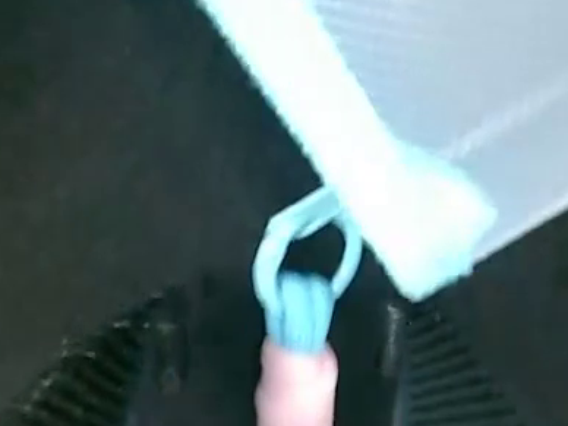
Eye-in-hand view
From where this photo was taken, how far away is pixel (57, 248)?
12.6 cm
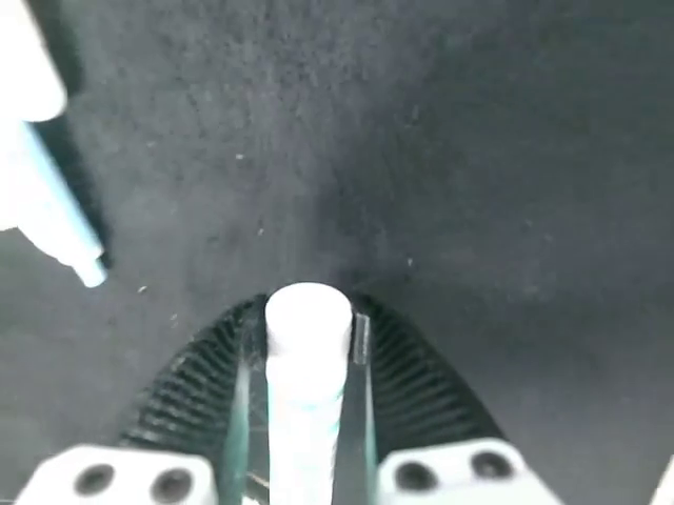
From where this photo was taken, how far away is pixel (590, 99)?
10.1 cm
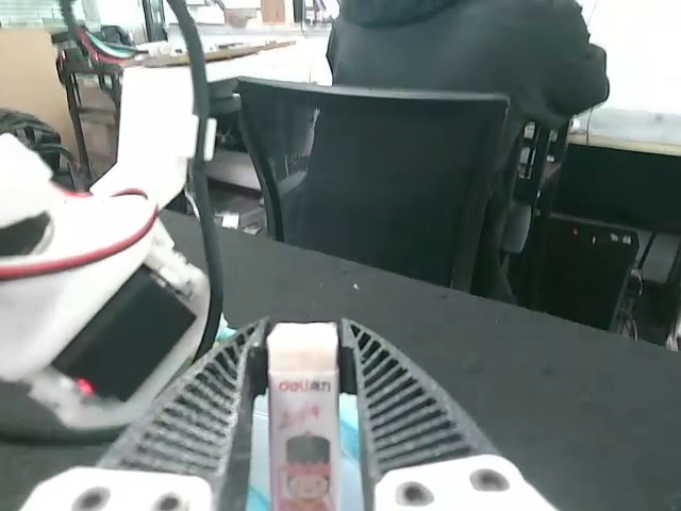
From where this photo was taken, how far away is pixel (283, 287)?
48.7 cm
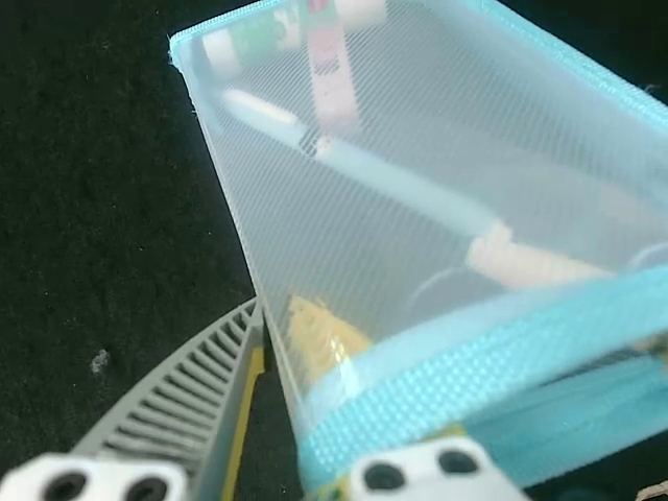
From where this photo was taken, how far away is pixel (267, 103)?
22.4 cm
